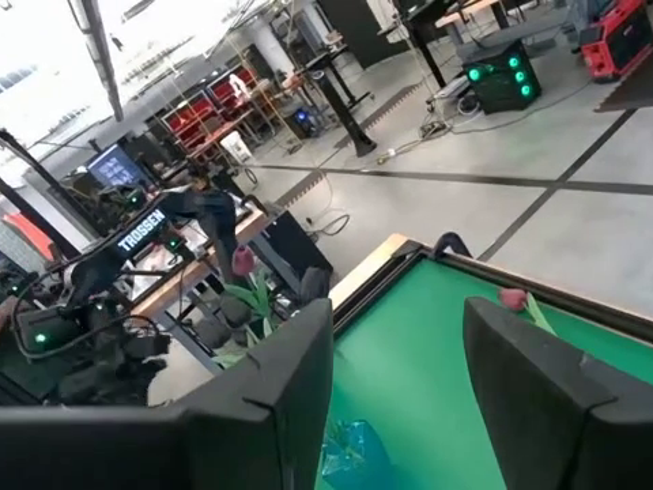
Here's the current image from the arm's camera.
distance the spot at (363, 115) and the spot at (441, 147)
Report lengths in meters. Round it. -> I'd say 2.1 m.
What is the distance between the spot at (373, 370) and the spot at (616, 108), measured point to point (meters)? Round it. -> Looks like 2.6 m.
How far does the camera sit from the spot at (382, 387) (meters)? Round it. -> 0.7 m or so.
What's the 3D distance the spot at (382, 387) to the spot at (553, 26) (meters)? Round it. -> My estimate is 3.1 m.
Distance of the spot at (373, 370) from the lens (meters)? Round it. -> Roughly 0.8 m.
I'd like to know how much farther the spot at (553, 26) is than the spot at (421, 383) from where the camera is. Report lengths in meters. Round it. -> 2.2 m farther.
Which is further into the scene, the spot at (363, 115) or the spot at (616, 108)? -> The spot at (363, 115) is further away.
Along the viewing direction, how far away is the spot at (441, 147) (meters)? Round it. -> Close to 3.7 m.
